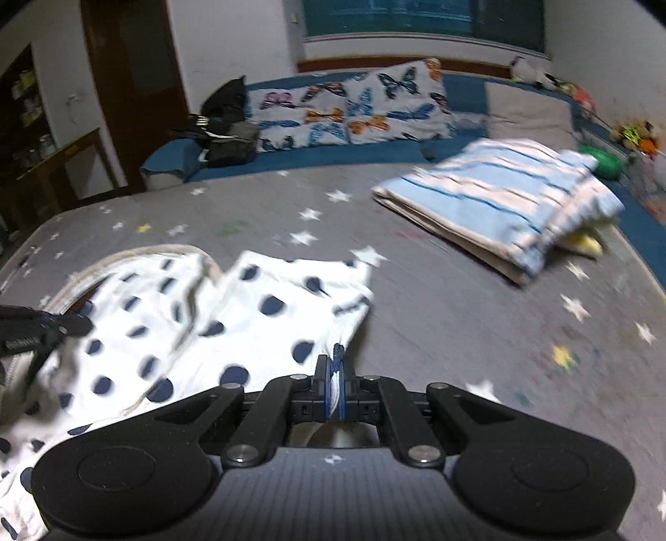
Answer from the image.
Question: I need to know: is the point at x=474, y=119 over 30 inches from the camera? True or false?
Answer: true

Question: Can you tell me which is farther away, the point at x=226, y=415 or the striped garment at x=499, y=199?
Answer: striped garment at x=499, y=199

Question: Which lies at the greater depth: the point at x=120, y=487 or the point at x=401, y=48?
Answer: point at x=401, y=48

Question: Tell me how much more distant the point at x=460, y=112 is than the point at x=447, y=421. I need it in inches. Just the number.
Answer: 54.2

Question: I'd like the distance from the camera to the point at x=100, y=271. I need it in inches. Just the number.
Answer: 12.5

